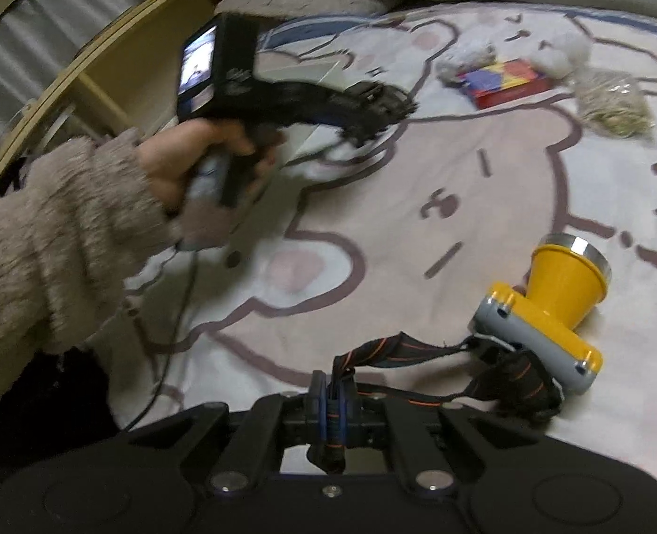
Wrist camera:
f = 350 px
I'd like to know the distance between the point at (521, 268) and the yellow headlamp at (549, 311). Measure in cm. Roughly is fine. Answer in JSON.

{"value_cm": 7}

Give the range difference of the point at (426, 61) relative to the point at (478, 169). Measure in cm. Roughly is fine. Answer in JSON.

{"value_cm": 14}

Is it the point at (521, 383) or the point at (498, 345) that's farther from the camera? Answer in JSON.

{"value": "point at (498, 345)"}

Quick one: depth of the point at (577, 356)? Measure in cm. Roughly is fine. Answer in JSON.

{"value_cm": 13}

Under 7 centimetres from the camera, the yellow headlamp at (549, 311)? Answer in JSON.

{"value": false}

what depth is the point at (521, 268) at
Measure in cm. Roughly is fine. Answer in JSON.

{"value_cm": 21}

